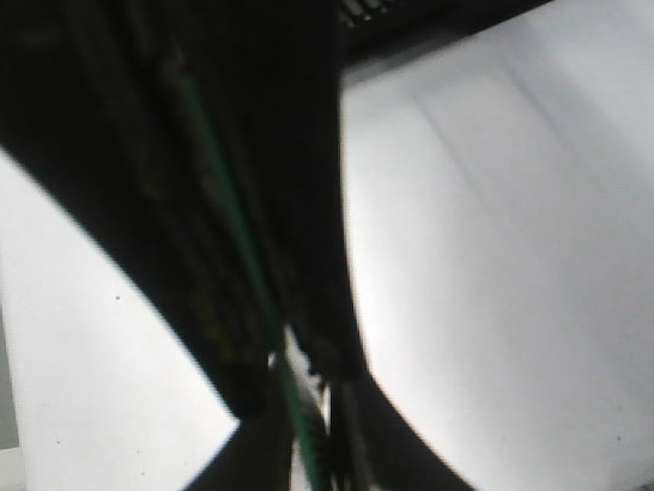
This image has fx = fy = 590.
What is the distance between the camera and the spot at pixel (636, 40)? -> about 0.308 m
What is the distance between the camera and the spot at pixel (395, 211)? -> about 0.284 m
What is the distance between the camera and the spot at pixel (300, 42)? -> about 0.050 m
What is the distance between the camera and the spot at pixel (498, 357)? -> about 0.248 m
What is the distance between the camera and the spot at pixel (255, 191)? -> about 0.061 m
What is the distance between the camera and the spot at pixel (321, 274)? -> about 0.071 m
